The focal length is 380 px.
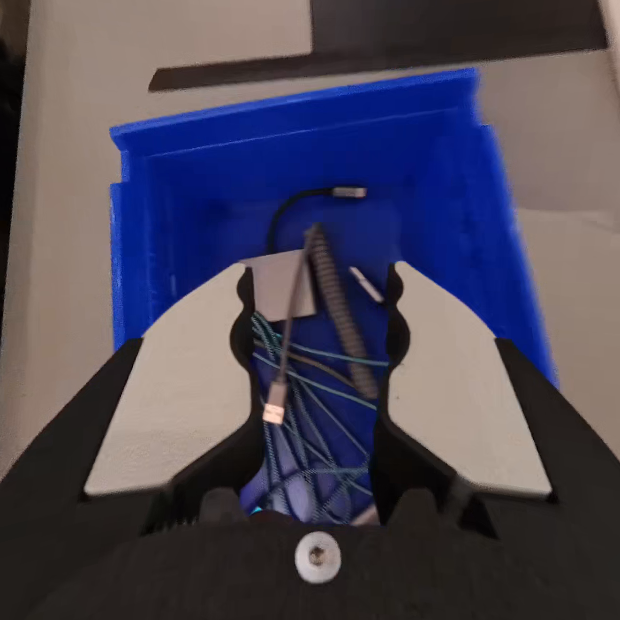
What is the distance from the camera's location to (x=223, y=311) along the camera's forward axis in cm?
10.1

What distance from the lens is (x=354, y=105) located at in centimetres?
21.5

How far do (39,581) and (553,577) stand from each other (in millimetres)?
68

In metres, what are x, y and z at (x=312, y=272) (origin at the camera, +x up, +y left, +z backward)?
(0.030, -0.003, -0.291)

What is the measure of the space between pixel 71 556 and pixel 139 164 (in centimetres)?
23.2

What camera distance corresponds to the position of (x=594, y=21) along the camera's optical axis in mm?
300

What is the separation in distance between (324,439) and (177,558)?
23.9 cm

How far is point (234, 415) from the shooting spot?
7.4 centimetres

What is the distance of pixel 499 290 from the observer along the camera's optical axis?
203mm

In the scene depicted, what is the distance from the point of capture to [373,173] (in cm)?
28.4

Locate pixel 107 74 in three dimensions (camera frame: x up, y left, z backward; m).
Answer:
(0.216, 0.184, -0.344)

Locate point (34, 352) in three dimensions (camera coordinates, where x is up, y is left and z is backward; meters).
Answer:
(-0.033, 0.221, -0.317)

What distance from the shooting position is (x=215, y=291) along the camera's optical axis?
0.11 metres

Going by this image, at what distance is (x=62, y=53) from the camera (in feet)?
1.16

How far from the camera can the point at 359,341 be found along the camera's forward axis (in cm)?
26.9
